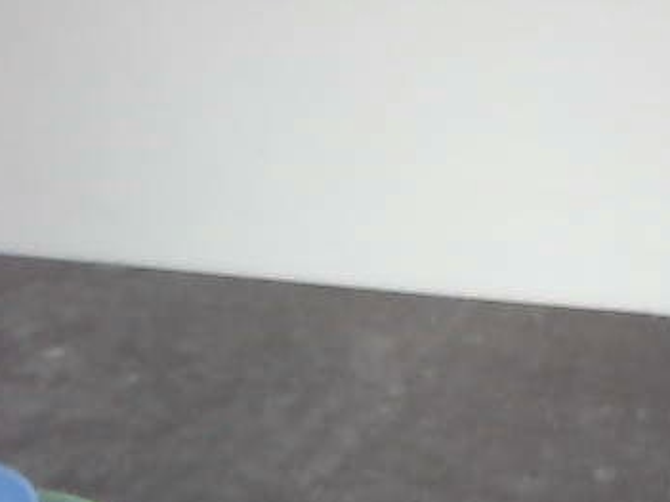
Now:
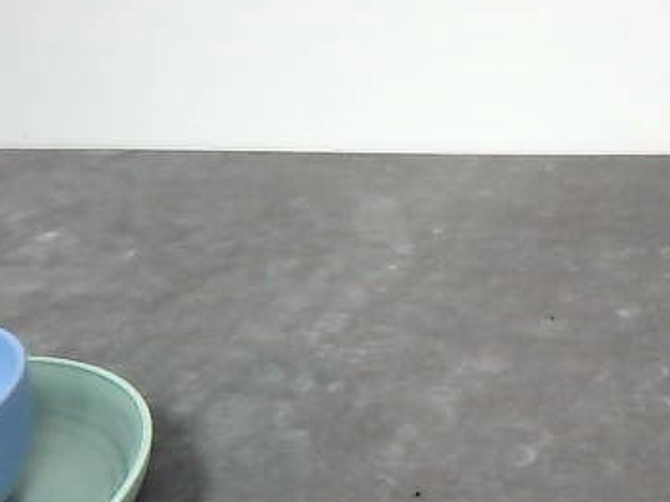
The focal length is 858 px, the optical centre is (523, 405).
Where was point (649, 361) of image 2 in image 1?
out of view
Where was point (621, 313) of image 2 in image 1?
[598, 475]
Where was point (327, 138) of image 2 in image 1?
[329, 272]
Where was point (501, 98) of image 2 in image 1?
[496, 250]
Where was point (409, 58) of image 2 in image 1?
[414, 208]
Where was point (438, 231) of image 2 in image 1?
[429, 376]
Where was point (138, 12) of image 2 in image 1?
[163, 146]
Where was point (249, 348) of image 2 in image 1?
[243, 486]
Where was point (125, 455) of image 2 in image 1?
out of view
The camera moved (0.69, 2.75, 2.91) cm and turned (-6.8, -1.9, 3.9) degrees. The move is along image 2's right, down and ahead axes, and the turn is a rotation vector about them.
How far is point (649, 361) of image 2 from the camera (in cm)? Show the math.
Match in image 1: out of view, so can't triangulate
Estimated depth ≈ 41.9 cm
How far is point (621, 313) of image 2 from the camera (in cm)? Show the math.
Match in image 1: (598, 475)
Lens distortion: small
With the camera's turn undone = (598, 475) rotated by (6.8, 1.9, -3.9) degrees = (628, 367)
Parallax in y = 367 − 313 = 54 px
Pixels from centre = 367 − 405 = -38 px
Depth = (focal length × move down − pixels from centre × move ahead) / parallax = (858 × 2.75 − (-38) × 2.91) / 54 = (2359.5 − (-110.58)) / 54 = 2470.08 / 54 = 45.7 cm
